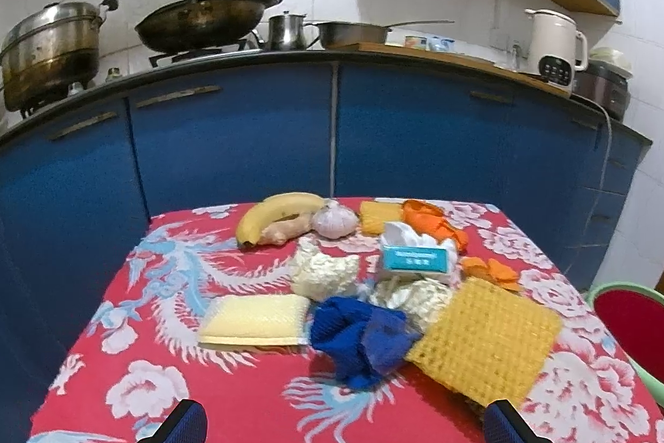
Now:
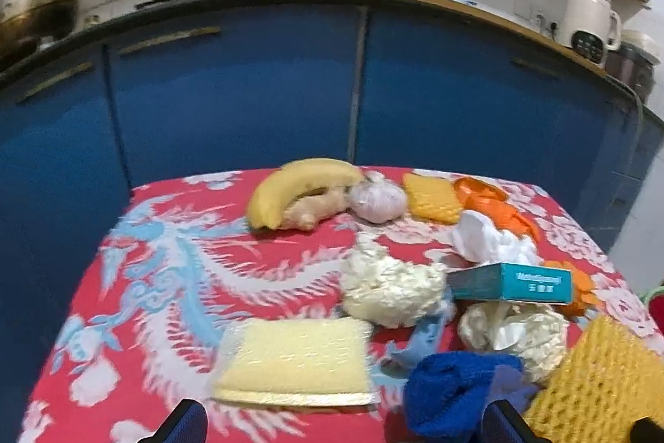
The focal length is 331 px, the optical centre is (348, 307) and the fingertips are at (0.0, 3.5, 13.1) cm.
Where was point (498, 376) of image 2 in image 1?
[376, 316]
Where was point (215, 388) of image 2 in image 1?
[201, 335]
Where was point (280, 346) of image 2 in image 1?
[246, 311]
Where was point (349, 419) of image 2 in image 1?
[287, 358]
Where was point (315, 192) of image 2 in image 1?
[288, 218]
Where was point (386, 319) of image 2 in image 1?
[318, 295]
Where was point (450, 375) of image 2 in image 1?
[333, 308]
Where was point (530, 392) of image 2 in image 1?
[413, 336]
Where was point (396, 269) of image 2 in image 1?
[324, 260]
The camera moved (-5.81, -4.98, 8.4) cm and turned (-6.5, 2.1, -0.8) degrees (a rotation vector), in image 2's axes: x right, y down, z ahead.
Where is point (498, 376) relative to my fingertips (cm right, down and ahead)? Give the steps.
In image 1: (376, 316)
Lens distortion: too large to triangulate
Estimated depth ≈ 13.8 cm
Right of the camera ≈ 6.9 cm
Down from the camera ≈ 3.2 cm
From the fingertips = (right, down, depth) − fingertips = (6.9, 3.2, 13.8) − (0.0, 3.5, 13.1) = (6.9, -0.3, 0.7) cm
Between the fingers? no
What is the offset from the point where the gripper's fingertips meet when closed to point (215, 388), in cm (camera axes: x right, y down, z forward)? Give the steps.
In image 1: (201, 335)
Lens distortion: small
Without the rotation = (201, 335) rotated by (6.5, -2.1, 0.8) degrees = (187, 295)
Disparity in y = 295 − 388 = -93 px
Pixels from centre = 295 − 307 = -12 px
Depth = (focal length × move down − pixels from centre × move ahead) ÷ disparity = (331 × (-4.98) − (-12) × 8.4) ÷ (-93) = (-1648.38 − (-100.8)) ÷ (-93) = -1547.58 ÷ (-93) = 16.6 cm
Right of the camera ≈ -7.3 cm
Down from the camera ≈ 4.4 cm
From the fingertips = (right, down, depth) − fingertips = (-7.3, 4.4, 16.6) − (0.0, 3.5, 13.1) = (-7.3, 0.9, 3.5) cm
Between the fingers? no
